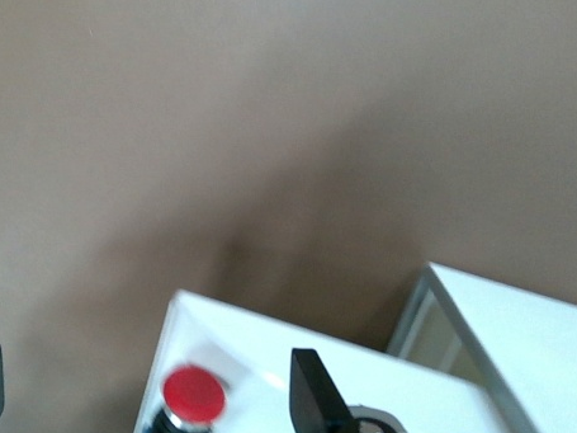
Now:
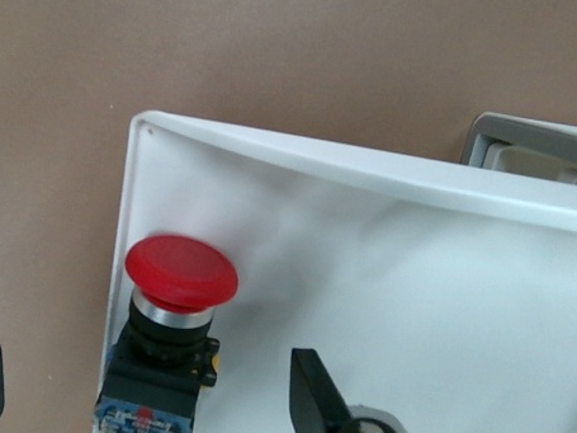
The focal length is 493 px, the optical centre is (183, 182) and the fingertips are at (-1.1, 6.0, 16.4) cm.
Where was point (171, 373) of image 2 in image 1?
out of view
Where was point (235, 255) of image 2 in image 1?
[226, 386]
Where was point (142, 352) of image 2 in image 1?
out of view
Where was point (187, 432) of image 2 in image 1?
out of view
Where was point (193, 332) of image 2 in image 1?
out of view
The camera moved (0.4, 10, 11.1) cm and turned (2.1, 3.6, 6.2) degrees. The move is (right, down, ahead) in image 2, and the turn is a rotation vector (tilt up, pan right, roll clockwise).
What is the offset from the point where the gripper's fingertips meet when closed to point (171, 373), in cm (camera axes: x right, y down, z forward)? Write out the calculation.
In image 1: out of view, so can't triangulate
Depth: about 16.4 cm
Right of the camera = (x - centre x) * depth / focal length = (171 - 183) * 16.4 / 493 = -0.4 cm
Down from the camera = (y - centre y) * depth / focal length = (373 - 182) * 16.4 / 493 = 6.4 cm
Offset = (right, down, depth) - fingertips = (-0.4, 6.4, 16.4) - (-1.1, 6.0, 16.4) = (0.7, 0.4, 0.0) cm
Is that point where the fingertips would close? yes
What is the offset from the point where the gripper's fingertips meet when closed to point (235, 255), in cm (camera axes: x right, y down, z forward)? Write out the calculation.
In image 1: (226, 386)
Lens distortion: small
Without the rotation = (226, 386) rotated by (-2.1, -3.6, -6.2) degrees = (218, 402)
Disparity in y = 402 - 255 = 147 px
Pixels from centre = 402 - 182 = 220 px
Depth = (focal length * move down - pixels from centre * move ahead) / disparity = (493 * 10 - 220 * 11.1) / 147 = (4930 - 2442) / 147 = 2488 / 147 = 16.9 cm
Right of the camera = (x - centre x) * depth / focal length = (235 - 183) * 16.9 / 493 = 1.8 cm
Down from the camera = (y - centre y) * depth / focal length = (255 - 182) * 16.9 / 493 = 2.5 cm
Offset = (right, down, depth) - fingertips = (1.8, 2.5, 16.9) - (-1.1, 6.0, 16.4) = (2.9, -3.5, 0.5) cm
Is that point where the fingertips would close? no
